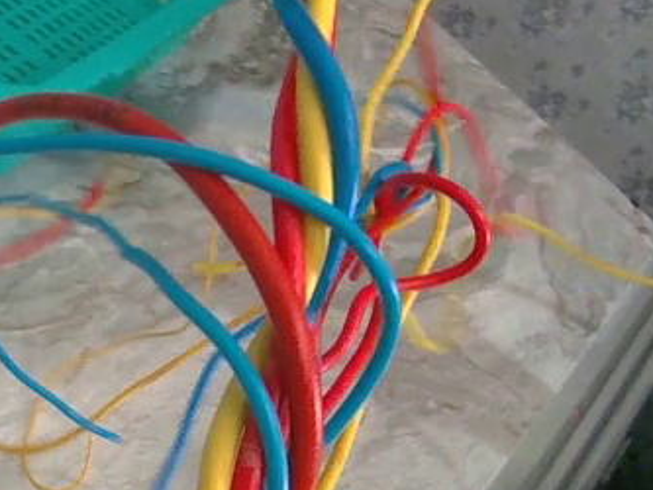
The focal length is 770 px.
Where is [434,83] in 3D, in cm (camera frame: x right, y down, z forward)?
(8.5, -13.0, 64.9)

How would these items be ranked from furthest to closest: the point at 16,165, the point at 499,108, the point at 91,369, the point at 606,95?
the point at 606,95
the point at 499,108
the point at 16,165
the point at 91,369

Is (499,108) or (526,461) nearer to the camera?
(526,461)

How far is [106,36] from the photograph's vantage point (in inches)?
20.02

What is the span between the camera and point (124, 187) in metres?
0.45

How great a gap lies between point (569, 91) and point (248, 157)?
0.37m

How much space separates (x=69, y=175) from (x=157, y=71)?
0.12 meters

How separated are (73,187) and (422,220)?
0.787 feet

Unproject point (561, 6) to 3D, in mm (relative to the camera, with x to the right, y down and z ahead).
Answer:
(203, -208, 718)

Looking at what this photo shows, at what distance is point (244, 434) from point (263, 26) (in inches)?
21.73

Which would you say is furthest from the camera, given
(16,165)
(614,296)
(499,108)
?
(499,108)

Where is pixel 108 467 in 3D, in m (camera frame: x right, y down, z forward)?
(-0.103, 0.106, 0.350)

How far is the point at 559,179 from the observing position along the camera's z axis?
649mm

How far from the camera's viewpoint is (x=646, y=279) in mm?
629

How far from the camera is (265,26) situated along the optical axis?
59.5 cm

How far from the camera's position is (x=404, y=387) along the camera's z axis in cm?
45.9

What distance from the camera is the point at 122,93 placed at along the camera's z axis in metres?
0.49

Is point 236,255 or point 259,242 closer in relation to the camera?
point 259,242

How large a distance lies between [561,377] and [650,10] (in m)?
0.34

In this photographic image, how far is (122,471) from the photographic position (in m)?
0.35

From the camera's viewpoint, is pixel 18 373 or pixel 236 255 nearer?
pixel 18 373

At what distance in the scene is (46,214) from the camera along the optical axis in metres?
0.41

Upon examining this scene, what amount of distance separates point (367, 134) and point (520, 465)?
25.1 cm
